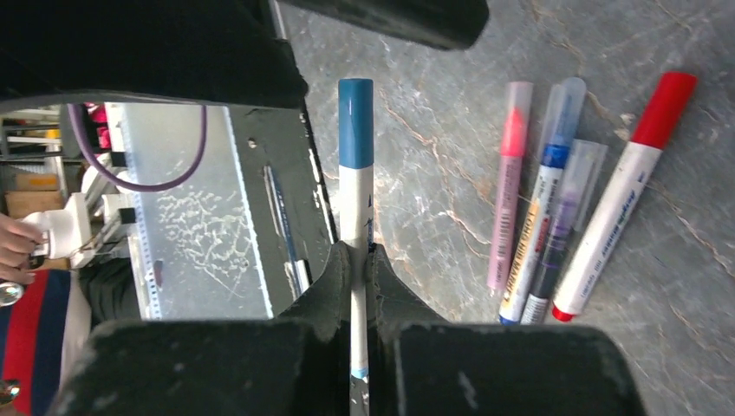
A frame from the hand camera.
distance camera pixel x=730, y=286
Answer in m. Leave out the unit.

0.153

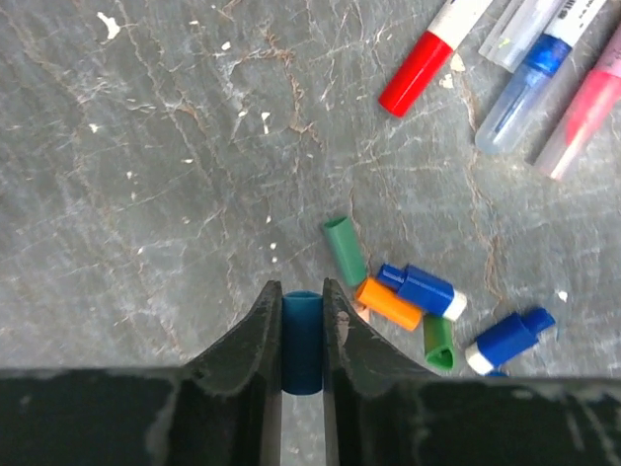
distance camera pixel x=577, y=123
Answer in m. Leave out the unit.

0.152

